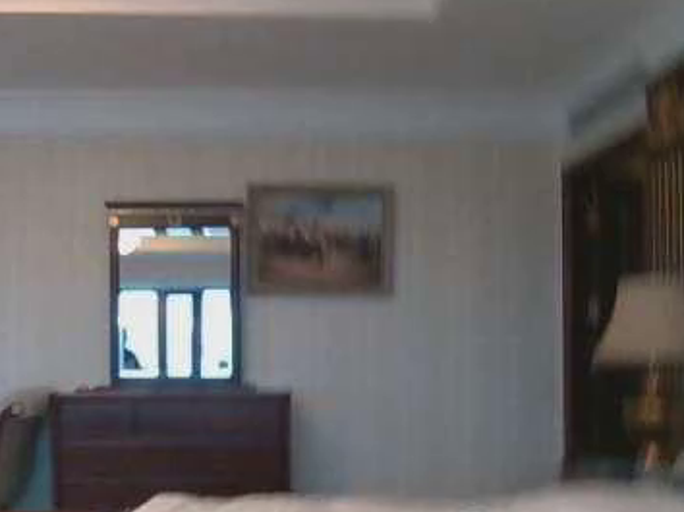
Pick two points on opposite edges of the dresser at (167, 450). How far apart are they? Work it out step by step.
Physical size ≈ 113.7 cm
Opposite edges: (53, 450), (288, 450)
Apparent size = 288 - 53 = 235 px
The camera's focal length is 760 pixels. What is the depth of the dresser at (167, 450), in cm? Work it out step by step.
Depth = focal length × physical size / apparent size = 760 × 113.7 / 235 = 367.7 cm
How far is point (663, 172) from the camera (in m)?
3.223
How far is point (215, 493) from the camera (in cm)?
367.7
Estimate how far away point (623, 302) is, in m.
2.963
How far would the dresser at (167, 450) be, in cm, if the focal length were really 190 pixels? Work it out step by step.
Depth = focal length × physical size / apparent size = 190 × 113.7 / 235 = 91.9 cm
